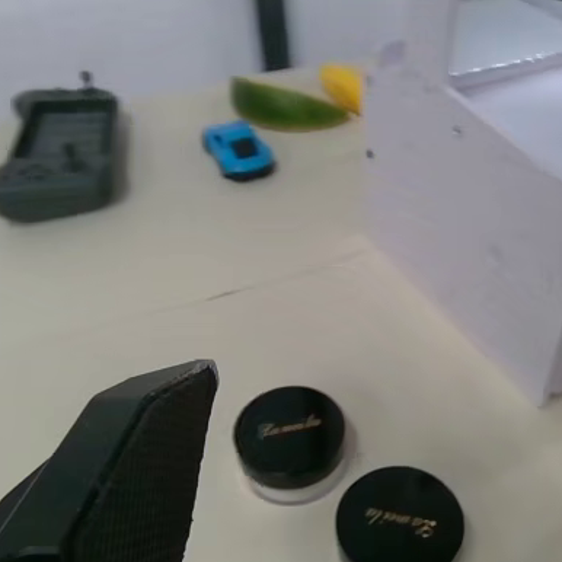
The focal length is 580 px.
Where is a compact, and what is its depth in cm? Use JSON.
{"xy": [401, 519], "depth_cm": 23.5}
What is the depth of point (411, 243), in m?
0.36
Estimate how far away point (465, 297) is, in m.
0.33
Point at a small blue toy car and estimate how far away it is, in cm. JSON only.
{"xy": [242, 155], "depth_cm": 49.3}
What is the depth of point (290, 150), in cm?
53.3
